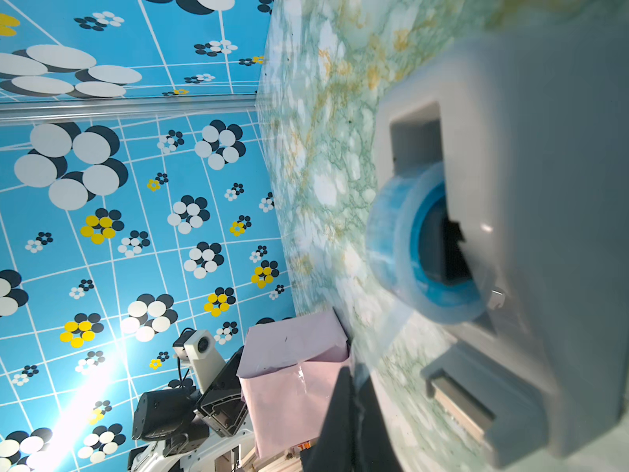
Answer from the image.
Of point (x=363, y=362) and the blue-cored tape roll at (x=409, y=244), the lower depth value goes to the blue-cored tape roll at (x=409, y=244).
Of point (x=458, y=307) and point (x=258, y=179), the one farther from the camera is point (x=258, y=179).
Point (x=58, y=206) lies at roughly 798 millimeters from the camera.
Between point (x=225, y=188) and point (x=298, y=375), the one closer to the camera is point (x=298, y=375).
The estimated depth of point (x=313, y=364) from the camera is 324 millimeters.
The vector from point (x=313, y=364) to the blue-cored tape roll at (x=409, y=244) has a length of 298 millimeters.
